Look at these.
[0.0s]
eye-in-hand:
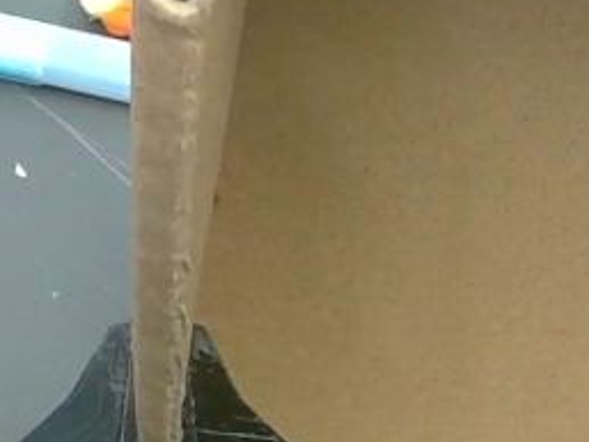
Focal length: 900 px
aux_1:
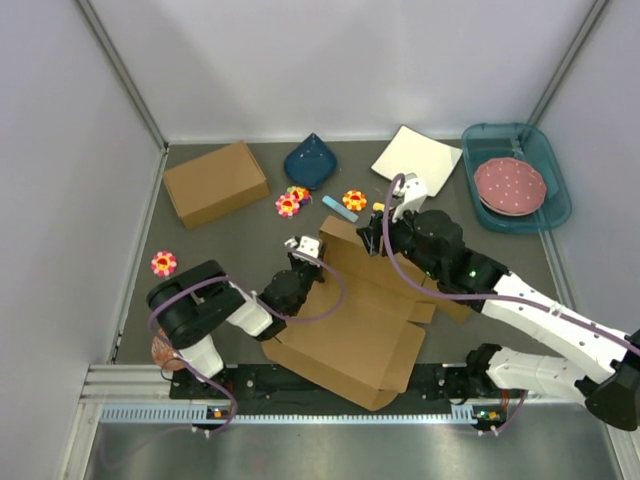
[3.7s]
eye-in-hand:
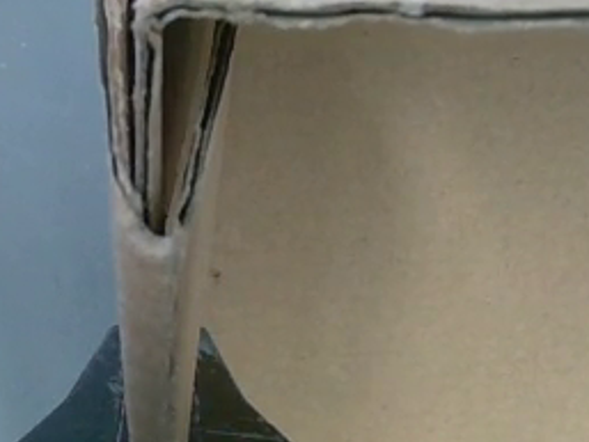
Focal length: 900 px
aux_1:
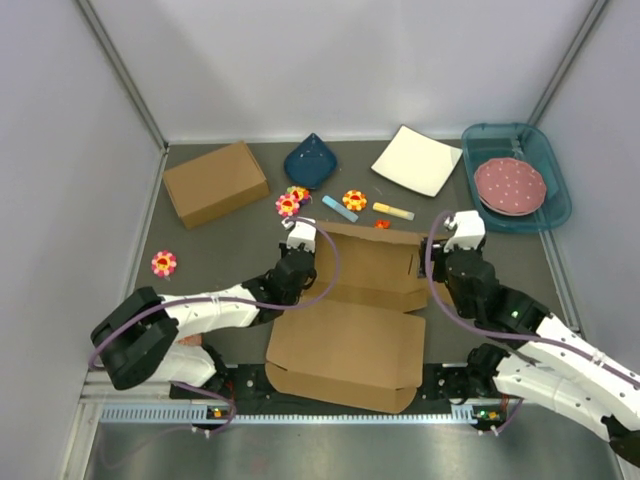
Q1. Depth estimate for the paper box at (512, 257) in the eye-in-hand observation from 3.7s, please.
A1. 17.3 cm.

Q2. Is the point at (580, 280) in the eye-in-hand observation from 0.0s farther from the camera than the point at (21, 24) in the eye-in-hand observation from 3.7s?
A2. No.

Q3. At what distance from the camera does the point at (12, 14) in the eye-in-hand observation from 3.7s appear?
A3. 27.1 cm.

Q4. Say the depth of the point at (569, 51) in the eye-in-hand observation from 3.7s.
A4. 15.3 cm.

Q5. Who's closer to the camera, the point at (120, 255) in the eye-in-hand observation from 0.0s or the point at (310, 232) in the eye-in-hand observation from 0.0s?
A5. The point at (310, 232) in the eye-in-hand observation from 0.0s.

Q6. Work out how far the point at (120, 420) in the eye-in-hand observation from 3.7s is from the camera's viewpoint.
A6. 10.0 cm.

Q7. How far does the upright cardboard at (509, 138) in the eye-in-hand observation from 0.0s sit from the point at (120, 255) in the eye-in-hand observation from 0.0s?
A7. 15.3 cm.

